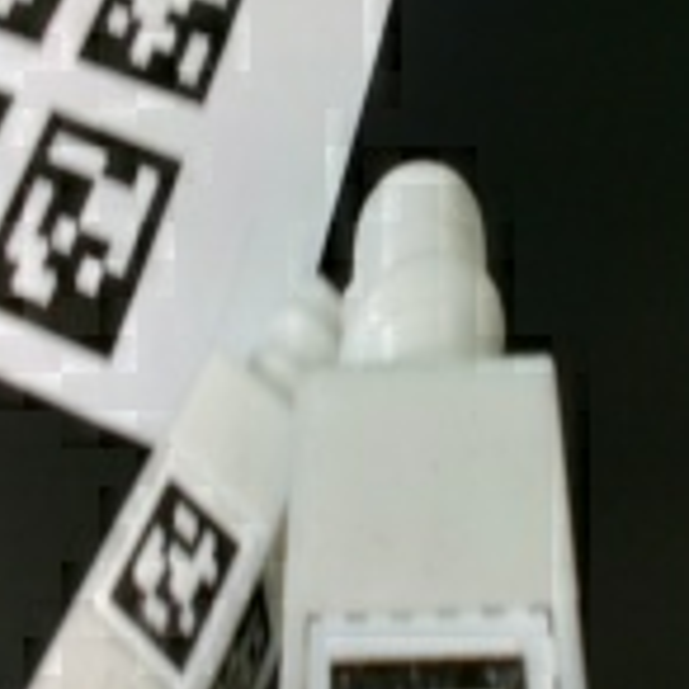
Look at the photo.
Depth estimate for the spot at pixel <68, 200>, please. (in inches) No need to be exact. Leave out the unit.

9

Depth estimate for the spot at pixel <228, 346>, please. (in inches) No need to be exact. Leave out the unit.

8

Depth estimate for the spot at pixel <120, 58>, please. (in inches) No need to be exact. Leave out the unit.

10

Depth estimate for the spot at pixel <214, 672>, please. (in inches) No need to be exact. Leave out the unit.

6

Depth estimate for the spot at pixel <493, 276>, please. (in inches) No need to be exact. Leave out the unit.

8

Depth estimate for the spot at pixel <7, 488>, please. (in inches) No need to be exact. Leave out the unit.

8

